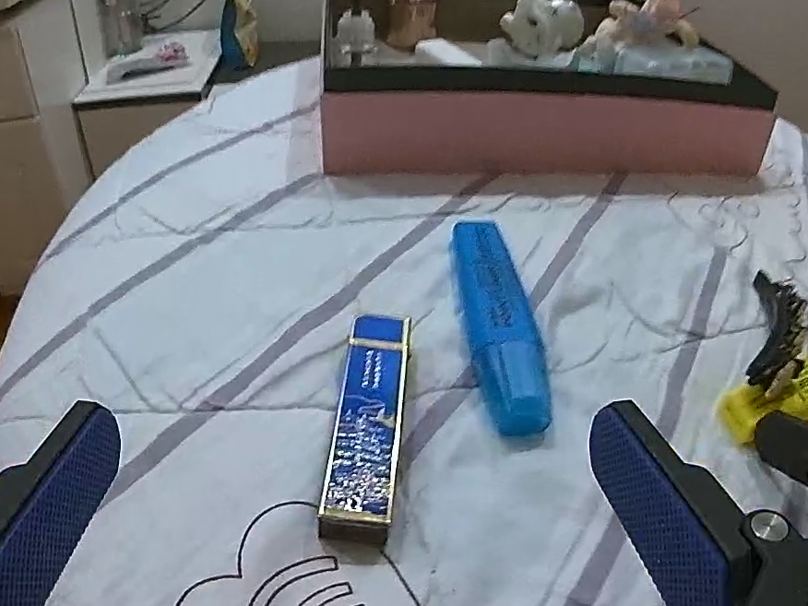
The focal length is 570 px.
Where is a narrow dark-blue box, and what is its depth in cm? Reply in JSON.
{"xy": [366, 428], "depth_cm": 15.6}
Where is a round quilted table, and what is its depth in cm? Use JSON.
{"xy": [549, 557], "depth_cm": 13.0}
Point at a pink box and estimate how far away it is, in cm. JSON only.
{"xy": [549, 119], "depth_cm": 27.4}
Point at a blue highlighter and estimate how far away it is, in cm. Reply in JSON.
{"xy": [500, 314], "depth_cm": 19.0}
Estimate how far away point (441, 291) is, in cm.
21.8
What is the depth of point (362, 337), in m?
0.18
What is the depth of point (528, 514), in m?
0.14
